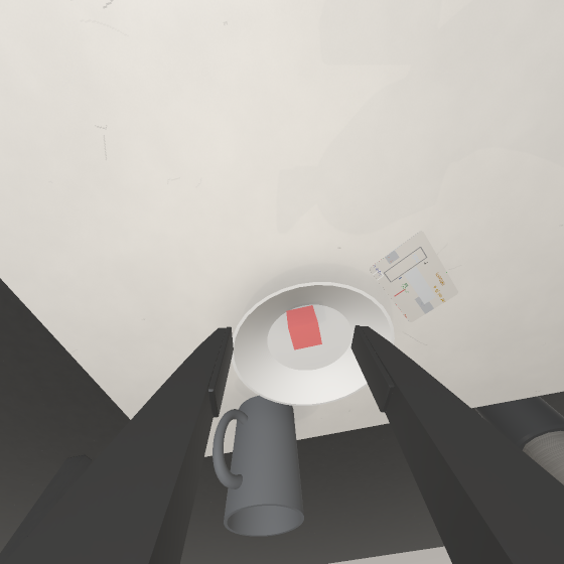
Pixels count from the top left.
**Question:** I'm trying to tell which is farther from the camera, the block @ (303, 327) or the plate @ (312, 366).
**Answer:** the plate

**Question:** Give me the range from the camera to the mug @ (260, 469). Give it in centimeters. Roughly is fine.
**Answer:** approximately 21 centimeters

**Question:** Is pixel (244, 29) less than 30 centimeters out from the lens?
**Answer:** yes

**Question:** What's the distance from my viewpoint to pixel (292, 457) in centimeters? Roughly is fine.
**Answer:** approximately 23 centimeters

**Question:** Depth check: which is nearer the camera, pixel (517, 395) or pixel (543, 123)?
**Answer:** pixel (543, 123)

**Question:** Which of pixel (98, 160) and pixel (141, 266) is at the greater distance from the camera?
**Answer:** pixel (141, 266)

